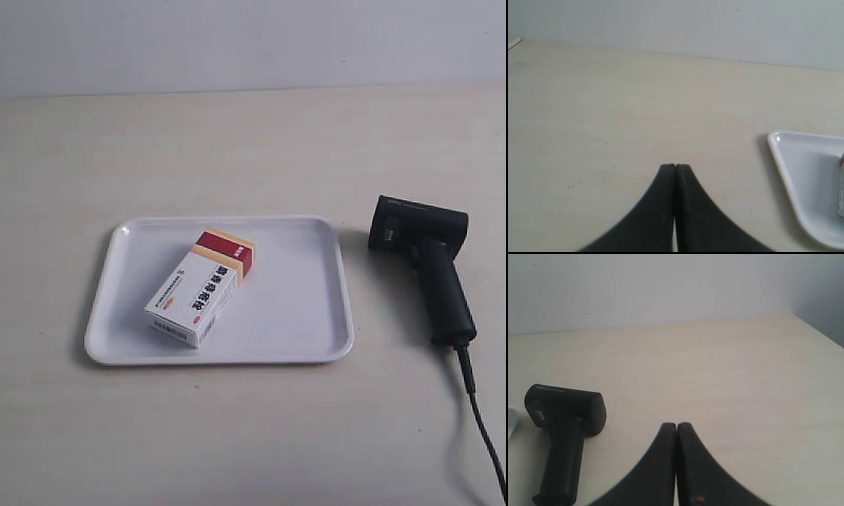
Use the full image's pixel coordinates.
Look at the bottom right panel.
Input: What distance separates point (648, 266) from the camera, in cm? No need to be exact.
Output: The camera is 62 centimetres from point (648, 266).
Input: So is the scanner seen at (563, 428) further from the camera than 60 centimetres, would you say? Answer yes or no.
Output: no
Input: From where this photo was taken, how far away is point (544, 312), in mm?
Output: Estimated at 645 millimetres.
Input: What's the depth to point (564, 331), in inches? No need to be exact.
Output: It's roughly 27 inches from the lens.
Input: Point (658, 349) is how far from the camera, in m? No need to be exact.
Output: The camera is 0.60 metres from point (658, 349).
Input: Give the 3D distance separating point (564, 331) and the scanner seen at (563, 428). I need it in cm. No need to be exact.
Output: I get 42 centimetres.
